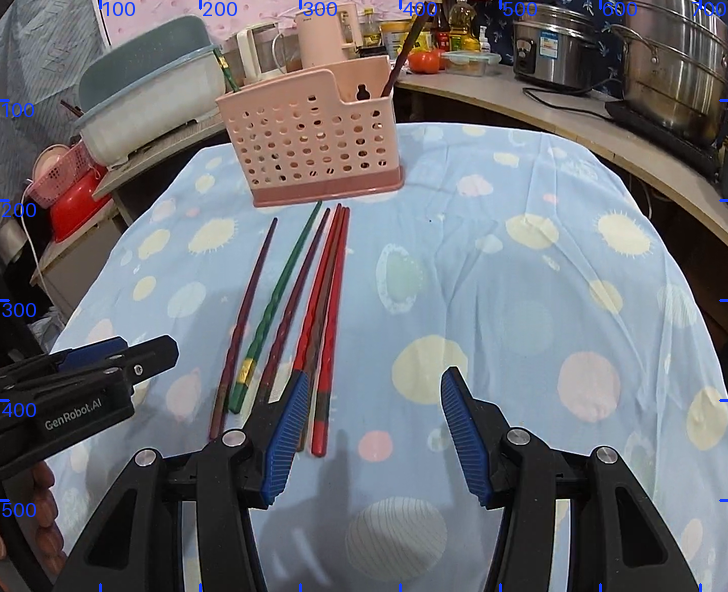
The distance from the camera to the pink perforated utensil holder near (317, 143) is 29 cm.
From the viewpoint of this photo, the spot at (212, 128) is 54 cm away.
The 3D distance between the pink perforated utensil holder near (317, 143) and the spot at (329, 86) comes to 6 cm.
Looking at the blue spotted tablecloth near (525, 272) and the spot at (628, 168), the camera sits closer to the blue spotted tablecloth near (525, 272).
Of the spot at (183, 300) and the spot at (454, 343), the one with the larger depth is the spot at (183, 300).
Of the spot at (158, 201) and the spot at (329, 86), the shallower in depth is the spot at (329, 86).
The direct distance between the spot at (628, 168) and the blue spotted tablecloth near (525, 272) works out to 33 cm.
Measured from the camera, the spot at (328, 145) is 30 cm away.
